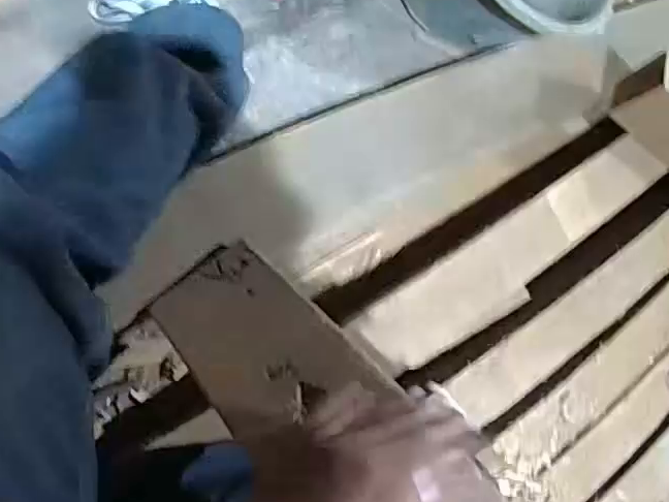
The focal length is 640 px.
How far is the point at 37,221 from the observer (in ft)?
1.04

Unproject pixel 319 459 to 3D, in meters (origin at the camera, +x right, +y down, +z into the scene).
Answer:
(-0.006, 0.119, 0.357)

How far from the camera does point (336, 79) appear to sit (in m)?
0.80

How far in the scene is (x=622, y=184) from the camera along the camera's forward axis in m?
0.80

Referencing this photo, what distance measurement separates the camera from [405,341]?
66.2 centimetres

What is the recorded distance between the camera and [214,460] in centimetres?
50.9

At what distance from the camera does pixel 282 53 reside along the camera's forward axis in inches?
31.25

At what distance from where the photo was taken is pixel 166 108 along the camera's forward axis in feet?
1.61

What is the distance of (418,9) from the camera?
83.6 cm

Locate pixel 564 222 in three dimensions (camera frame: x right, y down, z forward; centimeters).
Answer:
(29.5, -4.2, 76.7)

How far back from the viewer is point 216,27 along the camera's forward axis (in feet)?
1.87
